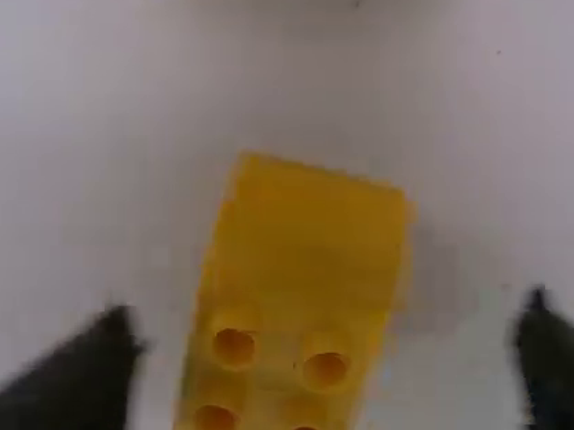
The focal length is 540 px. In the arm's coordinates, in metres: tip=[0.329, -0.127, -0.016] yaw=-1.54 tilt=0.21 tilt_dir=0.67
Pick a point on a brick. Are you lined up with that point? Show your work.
Brick: pixel (303, 273)
Spot straight below the gripper: (317, 335)
Error right in the picture ≈ -0.002 m
Error up in the picture ≈ 0.015 m
Picture right, in the arm's axes = (cos(yaw), sin(yaw)) = (cos(-1.54), sin(-1.54)) = (0.031, -1.000)
Picture up, in the arm's axes = (-sin(yaw), cos(yaw)) = (1.000, 0.031)
Move = error right × picture right + error up × picture up = -0.002 × (0.031, -1.000) + 0.015 × (1.000, 0.031) = (0.015, 0.002) m
New position = tip + move = (0.329, -0.127) + (0.015, 0.002) = (0.344, -0.125) m
Distance to move = √(0.015² + 0.002²) = 0.015 m
Lined up (within 0.02 m)? 0.015 < 0.02, so yes
